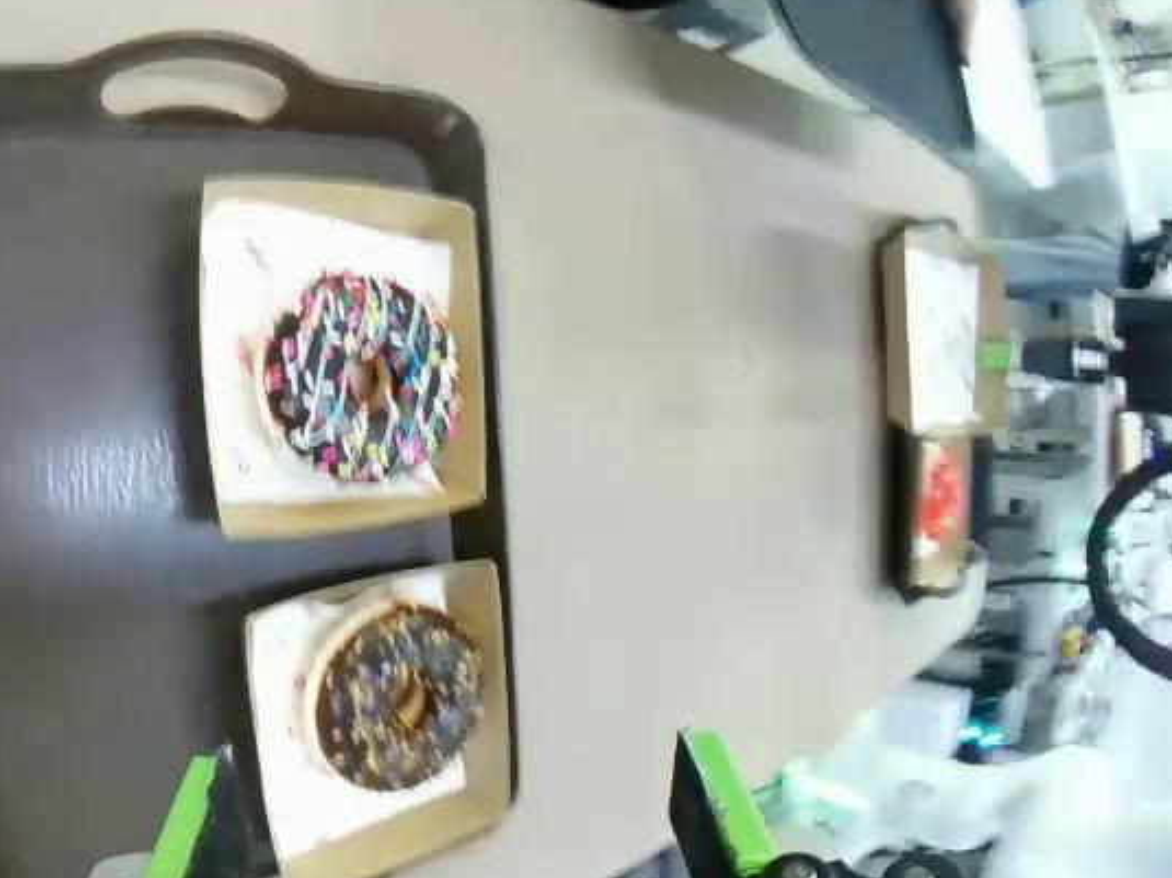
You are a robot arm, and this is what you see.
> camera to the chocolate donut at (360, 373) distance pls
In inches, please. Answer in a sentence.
The depth of the chocolate donut at (360, 373) is 12.9 in.
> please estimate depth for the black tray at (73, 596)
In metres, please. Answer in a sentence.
The black tray at (73, 596) appears at a camera distance of 0.300 m.
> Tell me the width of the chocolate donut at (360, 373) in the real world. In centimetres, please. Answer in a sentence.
Width-wise, the chocolate donut at (360, 373) comes in at 9.0 cm.
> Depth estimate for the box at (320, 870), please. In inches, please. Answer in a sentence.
The camera sees the box at (320, 870) at a depth of 13.5 in.
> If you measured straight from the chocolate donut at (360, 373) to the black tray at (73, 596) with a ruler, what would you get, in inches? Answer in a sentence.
The black tray at (73, 596) lies at a distance from the chocolate donut at (360, 373) of about 6.1 in.
